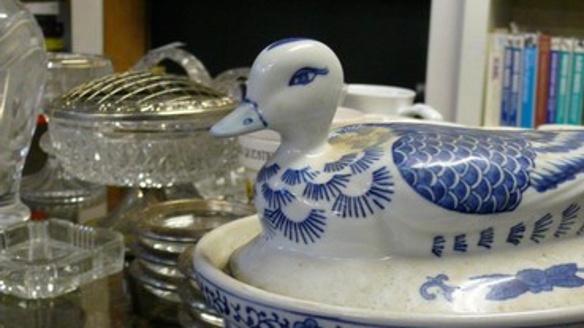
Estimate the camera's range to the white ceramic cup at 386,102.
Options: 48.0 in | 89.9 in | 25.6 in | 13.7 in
48.0 in
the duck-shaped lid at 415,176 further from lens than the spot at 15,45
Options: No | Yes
No
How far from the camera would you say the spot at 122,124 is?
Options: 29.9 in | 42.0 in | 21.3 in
42.0 in
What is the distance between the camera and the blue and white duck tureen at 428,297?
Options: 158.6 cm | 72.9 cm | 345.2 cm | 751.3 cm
72.9 cm
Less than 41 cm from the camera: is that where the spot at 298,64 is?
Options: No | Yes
No
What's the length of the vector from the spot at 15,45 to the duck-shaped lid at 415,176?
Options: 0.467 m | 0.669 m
0.467 m
